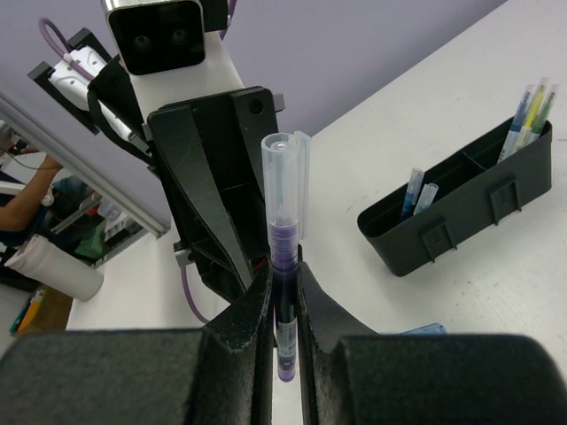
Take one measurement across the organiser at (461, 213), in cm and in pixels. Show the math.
Actual span ≈ 22.6 cm
Opposite edges: (376, 250), (550, 142)
Apparent span = √((550 - 376)² + (250 - 142)²) = 205 px
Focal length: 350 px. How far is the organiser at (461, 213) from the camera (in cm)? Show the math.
Distance from the camera = focal length × actual span / apparent span = 350 × 22.6 / 205 = 38.6 cm
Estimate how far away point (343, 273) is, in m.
0.524
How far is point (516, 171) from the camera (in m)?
0.395
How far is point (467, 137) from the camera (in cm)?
55.8
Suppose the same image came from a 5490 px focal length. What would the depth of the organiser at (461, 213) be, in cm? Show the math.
Distance from the camera = focal length × actual span / apparent span = 5490 × 22.6 / 205 = 605.2 cm
